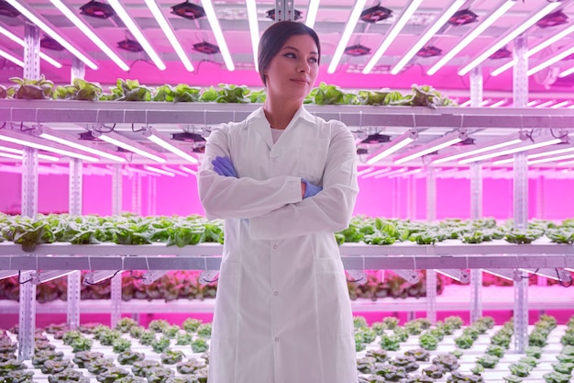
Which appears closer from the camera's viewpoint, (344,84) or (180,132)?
(180,132)

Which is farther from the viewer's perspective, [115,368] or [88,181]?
[88,181]

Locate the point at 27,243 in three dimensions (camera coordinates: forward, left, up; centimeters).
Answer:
(276, 149, -30)

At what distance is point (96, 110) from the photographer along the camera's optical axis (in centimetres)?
268

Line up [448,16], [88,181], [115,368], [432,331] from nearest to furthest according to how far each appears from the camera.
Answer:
[448,16] → [115,368] → [432,331] → [88,181]

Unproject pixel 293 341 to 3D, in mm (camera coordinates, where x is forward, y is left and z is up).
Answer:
(1893, -27, -588)

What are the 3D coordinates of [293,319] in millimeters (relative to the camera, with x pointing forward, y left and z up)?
(1905, -27, -504)

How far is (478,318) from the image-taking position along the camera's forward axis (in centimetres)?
446

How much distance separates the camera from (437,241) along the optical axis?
3039 millimetres

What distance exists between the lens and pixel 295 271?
6.39ft

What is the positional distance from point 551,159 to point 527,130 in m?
1.52

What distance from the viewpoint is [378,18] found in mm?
3035

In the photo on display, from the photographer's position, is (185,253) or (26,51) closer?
(185,253)

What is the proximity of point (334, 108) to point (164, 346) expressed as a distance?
2204mm

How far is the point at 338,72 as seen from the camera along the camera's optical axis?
7.22 metres

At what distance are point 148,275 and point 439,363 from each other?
207 cm

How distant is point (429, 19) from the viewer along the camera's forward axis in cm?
505

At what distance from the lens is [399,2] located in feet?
17.7

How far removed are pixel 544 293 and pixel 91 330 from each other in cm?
454

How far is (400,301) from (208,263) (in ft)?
8.57

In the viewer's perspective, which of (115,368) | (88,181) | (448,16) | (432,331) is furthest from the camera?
(88,181)

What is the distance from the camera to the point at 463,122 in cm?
279

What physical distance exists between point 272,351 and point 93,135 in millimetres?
1644
